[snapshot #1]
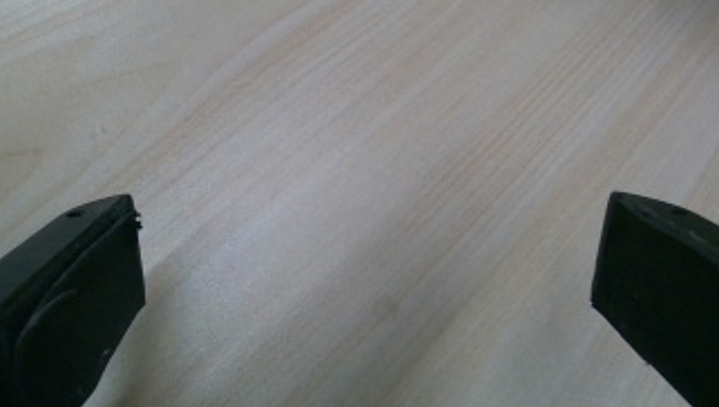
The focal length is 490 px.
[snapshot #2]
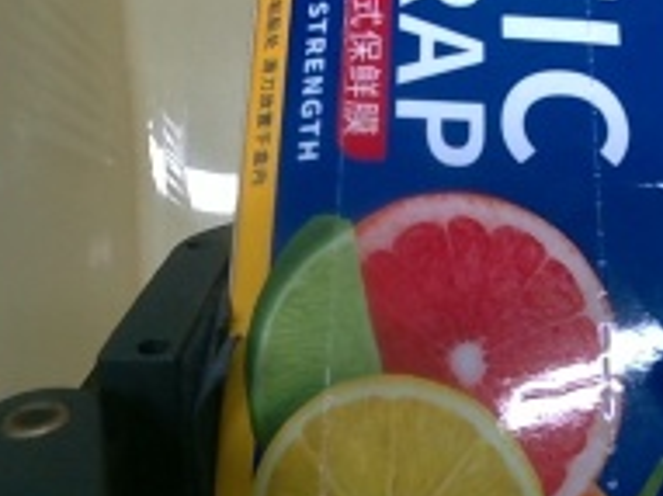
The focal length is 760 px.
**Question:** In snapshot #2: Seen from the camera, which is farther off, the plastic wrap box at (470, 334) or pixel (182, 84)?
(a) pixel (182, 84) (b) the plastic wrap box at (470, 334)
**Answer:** (a)

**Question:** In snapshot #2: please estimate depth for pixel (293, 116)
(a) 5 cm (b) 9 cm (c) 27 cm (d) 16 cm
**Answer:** (b)

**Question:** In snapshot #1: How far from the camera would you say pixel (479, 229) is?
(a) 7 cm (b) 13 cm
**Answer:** (b)

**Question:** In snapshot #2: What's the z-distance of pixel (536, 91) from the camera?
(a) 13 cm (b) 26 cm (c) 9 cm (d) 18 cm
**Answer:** (c)

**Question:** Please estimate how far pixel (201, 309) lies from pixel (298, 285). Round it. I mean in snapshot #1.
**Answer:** 2 cm

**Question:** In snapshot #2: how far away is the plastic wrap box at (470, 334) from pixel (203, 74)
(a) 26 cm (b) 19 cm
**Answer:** (a)

